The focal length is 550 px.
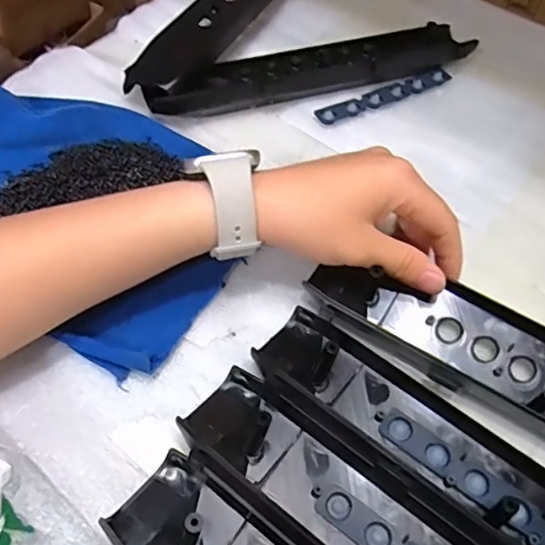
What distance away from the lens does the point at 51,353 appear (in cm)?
31.1

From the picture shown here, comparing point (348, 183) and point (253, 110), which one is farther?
point (253, 110)

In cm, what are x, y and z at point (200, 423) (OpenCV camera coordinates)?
(-3.6, 7.6, 27.8)

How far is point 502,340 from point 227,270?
6.52 inches

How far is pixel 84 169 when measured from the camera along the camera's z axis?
0.369 metres

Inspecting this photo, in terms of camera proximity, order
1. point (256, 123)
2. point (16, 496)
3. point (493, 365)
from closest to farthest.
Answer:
point (16, 496) < point (493, 365) < point (256, 123)

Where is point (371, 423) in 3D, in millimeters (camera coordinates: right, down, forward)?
(52, 80, 292)

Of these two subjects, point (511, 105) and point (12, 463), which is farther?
point (511, 105)

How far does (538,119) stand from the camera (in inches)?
17.09

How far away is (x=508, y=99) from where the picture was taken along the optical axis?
445 mm

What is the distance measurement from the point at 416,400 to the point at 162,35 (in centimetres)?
32.7

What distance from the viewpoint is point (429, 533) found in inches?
10.31

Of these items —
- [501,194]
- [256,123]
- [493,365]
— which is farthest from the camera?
[256,123]

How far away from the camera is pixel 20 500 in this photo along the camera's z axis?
26.9 centimetres

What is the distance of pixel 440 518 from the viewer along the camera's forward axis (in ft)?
0.850

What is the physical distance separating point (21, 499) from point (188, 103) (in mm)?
278

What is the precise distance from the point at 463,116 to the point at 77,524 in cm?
38.1

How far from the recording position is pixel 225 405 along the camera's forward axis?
29.0 cm

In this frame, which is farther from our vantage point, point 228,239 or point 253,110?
point 253,110

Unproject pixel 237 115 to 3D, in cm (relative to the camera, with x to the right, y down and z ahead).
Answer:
(-2.7, -12.1, 42.4)

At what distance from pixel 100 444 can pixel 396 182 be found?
20.1 centimetres

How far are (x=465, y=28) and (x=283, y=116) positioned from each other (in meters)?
0.202

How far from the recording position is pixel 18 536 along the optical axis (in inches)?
10.29
